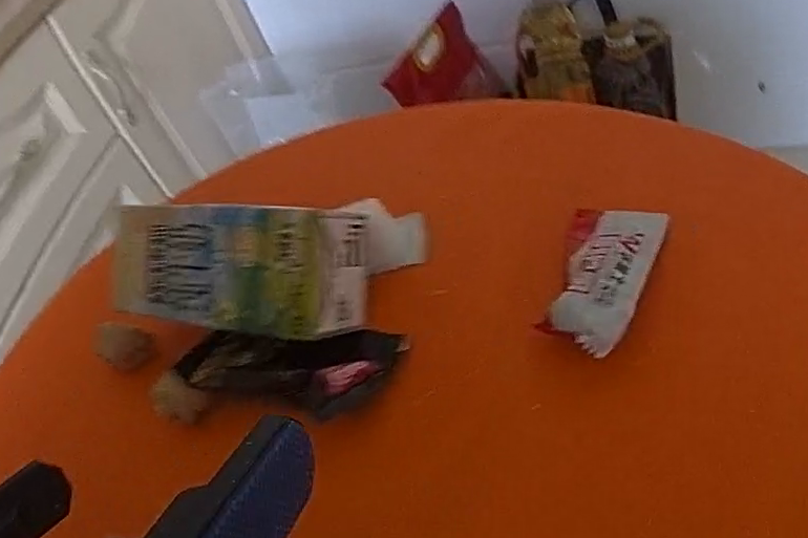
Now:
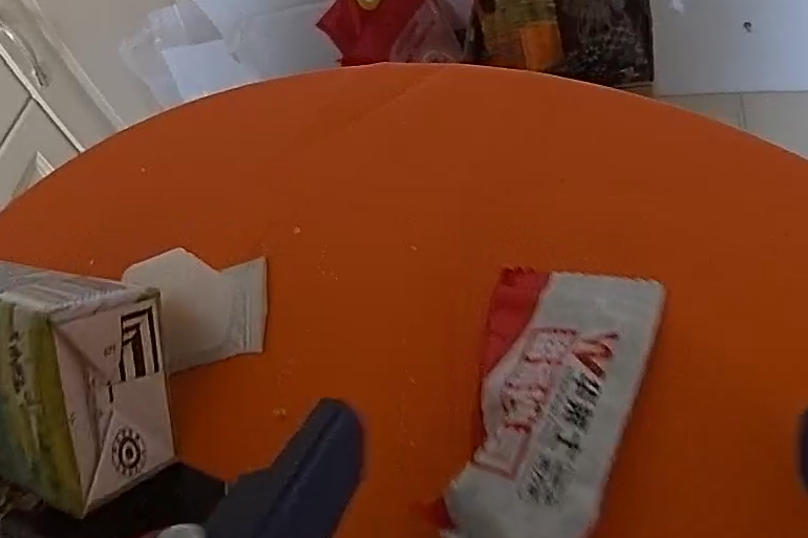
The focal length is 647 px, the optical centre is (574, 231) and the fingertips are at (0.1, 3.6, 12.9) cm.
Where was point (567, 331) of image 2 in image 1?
[615, 234]
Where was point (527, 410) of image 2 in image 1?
[596, 263]
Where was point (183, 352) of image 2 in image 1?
[374, 260]
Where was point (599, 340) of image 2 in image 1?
[633, 236]
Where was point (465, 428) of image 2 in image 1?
[559, 287]
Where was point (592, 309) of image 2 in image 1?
[629, 225]
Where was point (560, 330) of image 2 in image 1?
[611, 234]
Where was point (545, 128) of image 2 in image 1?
[599, 135]
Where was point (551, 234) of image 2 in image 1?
[609, 199]
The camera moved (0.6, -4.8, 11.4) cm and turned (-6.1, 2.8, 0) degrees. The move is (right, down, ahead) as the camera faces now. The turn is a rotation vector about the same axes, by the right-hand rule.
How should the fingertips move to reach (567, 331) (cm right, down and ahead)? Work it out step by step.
Match in image 1: (615, 234)
Lens distortion: small
Without the rotation = (615, 234) rotated by (6.1, -2.8, 0) degrees = (583, 165)
Disparity in y = 165 - 331 = -166 px
Pixels from centre = 165 - 231 = -66 px
Depth = (focal length * move down - pixels from centre * move ahead) / disparity = (647 * (-4.8) - (-66) * 11.4) / (-166) = (-3105.6 - (-752.4)) / (-166) = -2353.2 / (-166) = 14.2 cm
Right of the camera = (x - centre x) * depth / focal length = (567 - 574) * 14.2 / 647 = -0.2 cm
Down from the camera = (y - centre y) * depth / focal length = (331 - 231) * 14.2 / 647 = 2.2 cm
From the fingertips = (right, down, depth) - fingertips = (-0.2, 2.2, 14.2) - (0.1, 3.6, 12.9) = (-0.3, -1.4, 1.3) cm
Between the fingers? no
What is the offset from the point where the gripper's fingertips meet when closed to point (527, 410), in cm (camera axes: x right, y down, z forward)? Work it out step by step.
Match in image 1: (596, 263)
Lens distortion: small
Without the rotation = (596, 263) rotated by (6.1, -2.8, 0) degrees = (564, 194)
Disparity in y = 194 - 410 = -216 px
Pixels from centre = 194 - 231 = -37 px
Depth = (focal length * move down - pixels from centre * move ahead) / disparity = (647 * (-4.8) - (-37) * 11.4) / (-216) = (-3105.6 - (-421.8)) / (-216) = -2683.8 / (-216) = 12.4 cm
Right of the camera = (x - centre x) * depth / focal length = (527 - 574) * 12.4 / 647 = -0.9 cm
Down from the camera = (y - centre y) * depth / focal length = (410 - 231) * 12.4 / 647 = 3.4 cm
From the fingertips = (right, down, depth) - fingertips = (-0.9, 3.4, 12.4) - (0.1, 3.6, 12.9) = (-1.0, -0.2, -0.5) cm
Between the fingers? yes
